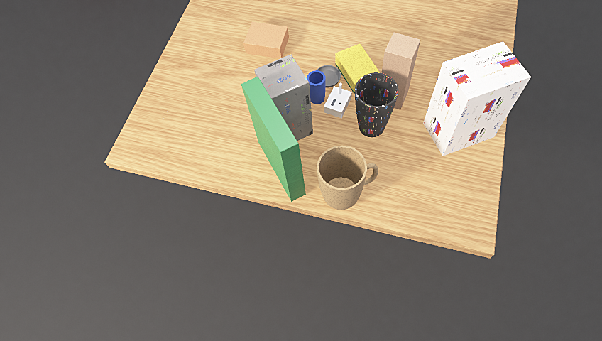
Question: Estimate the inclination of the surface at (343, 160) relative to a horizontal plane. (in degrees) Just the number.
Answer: 87

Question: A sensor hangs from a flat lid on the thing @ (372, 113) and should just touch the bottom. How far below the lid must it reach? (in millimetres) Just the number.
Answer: 132

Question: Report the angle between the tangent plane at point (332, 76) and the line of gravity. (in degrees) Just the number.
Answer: 89

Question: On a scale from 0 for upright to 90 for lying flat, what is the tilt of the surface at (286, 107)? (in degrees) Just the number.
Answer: 0

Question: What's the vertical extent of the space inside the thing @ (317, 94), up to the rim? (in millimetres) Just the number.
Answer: 68

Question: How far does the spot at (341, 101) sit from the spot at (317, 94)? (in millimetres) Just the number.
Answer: 57

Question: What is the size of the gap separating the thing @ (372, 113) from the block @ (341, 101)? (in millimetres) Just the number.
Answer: 38

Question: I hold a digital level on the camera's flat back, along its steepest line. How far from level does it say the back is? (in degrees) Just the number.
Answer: 27

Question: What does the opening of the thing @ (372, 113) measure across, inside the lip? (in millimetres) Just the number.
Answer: 79

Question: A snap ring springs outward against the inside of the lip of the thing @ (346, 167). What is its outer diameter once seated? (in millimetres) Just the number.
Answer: 85

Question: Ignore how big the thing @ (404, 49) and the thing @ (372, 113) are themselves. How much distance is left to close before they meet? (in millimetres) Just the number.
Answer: 22

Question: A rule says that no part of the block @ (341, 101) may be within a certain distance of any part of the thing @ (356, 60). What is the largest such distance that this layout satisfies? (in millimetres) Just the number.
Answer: 14

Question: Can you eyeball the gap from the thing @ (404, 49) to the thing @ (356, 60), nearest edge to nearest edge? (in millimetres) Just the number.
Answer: 15

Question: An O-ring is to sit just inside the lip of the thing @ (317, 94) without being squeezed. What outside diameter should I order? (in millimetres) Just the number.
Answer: 32

